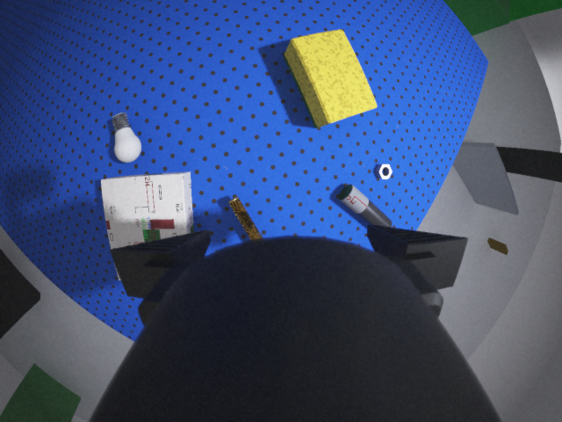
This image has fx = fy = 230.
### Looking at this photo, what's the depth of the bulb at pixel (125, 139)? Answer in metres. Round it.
Close to 0.16 metres.

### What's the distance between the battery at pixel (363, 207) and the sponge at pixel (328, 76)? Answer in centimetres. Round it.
The distance is about 13 centimetres.

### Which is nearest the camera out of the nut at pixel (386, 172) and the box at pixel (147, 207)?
That's the box.

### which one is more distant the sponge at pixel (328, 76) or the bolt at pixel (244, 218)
The bolt.

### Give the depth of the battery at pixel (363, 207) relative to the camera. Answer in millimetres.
Somewhere near 223 millimetres.

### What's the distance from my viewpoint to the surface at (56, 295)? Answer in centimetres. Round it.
The camera is 100 centimetres from the surface at (56, 295).

